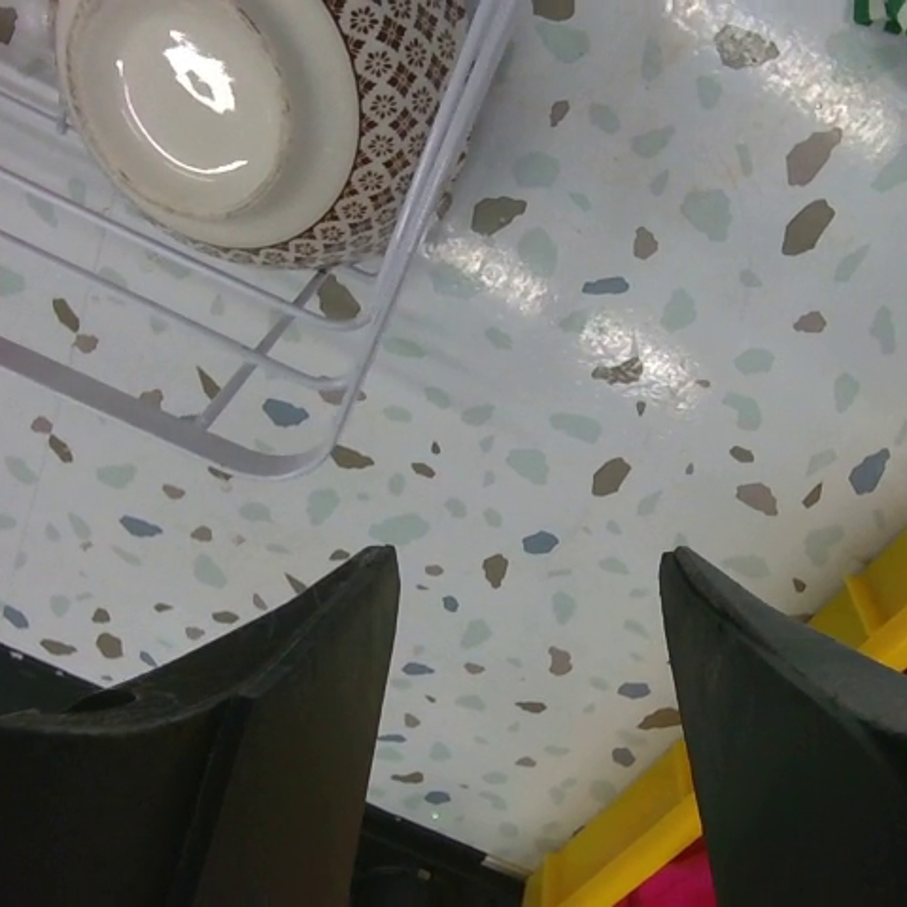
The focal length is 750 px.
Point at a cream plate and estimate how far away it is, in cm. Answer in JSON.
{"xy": [212, 104], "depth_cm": 17.0}
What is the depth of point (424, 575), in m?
0.345
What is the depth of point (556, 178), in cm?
25.0
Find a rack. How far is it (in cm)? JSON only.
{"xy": [191, 433], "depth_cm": 18.2}
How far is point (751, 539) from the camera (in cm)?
31.8
